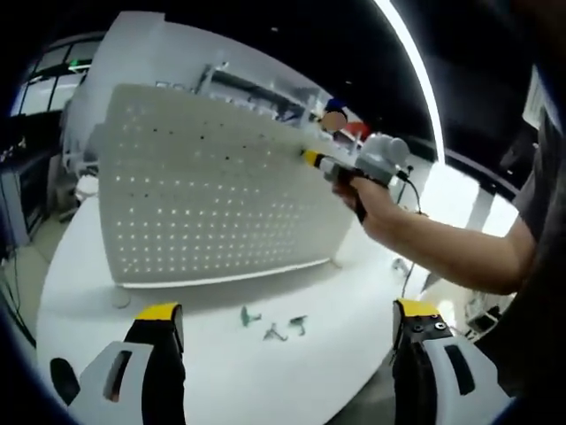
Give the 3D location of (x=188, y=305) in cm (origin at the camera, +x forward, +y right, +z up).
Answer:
(31.5, -19.6, -17.9)

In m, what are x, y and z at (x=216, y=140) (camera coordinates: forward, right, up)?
(0.271, -0.112, 0.123)

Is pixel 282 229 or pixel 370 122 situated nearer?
pixel 282 229

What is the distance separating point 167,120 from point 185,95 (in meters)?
0.046

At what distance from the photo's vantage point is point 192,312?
0.302m

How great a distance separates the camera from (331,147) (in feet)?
1.397

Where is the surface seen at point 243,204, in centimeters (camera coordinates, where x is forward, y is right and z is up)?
(36.2, -8.2, 2.3)

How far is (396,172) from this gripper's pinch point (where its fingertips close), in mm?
239

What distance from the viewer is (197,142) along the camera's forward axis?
0.838 ft

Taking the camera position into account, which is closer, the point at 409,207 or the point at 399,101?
the point at 399,101

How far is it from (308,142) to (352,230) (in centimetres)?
89.3

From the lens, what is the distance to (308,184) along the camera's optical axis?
43.9cm

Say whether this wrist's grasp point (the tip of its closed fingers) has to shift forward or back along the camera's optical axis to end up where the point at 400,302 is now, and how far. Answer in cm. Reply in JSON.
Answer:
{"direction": "back", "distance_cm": 3.2}

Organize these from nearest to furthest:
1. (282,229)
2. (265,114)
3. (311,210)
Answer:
(282,229)
(311,210)
(265,114)

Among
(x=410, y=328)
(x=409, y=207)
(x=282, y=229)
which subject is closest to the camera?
(x=410, y=328)

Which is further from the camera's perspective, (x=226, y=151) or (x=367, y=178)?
(x=226, y=151)

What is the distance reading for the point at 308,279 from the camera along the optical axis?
54.4cm

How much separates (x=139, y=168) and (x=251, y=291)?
0.355m

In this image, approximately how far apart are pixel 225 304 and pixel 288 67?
345.9cm

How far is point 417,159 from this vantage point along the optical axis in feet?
14.349

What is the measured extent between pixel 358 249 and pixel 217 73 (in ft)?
7.449

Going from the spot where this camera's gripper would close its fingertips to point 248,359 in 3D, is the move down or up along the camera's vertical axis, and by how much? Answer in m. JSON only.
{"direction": "down", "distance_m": 0.199}

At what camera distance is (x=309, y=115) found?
2.503 m

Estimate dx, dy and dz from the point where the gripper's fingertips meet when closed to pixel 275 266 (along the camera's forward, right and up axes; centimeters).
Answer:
(39.2, -2.6, -9.1)

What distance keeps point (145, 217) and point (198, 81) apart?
2.629 metres

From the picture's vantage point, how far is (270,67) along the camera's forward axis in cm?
232.0

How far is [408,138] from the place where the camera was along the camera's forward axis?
13.190ft
